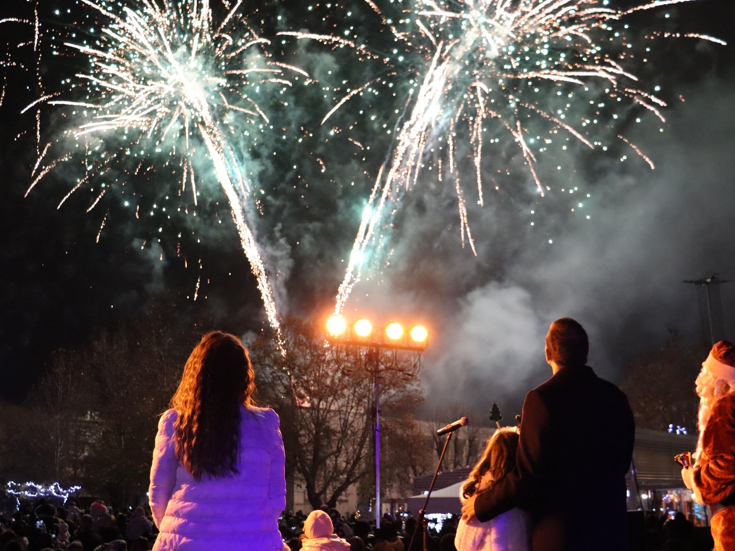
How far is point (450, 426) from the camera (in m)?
4.547
